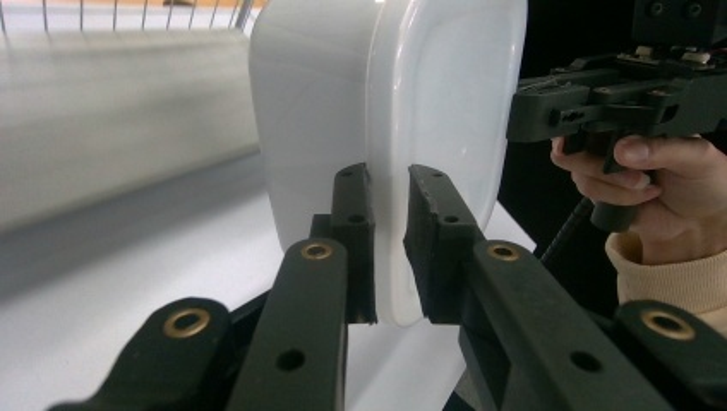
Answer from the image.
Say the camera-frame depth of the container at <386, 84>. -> About 11.2 cm
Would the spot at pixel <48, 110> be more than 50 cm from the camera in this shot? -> Nope
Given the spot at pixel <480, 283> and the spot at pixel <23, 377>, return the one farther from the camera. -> The spot at pixel <23, 377>
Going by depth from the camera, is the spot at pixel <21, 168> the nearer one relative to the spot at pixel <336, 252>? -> Nope
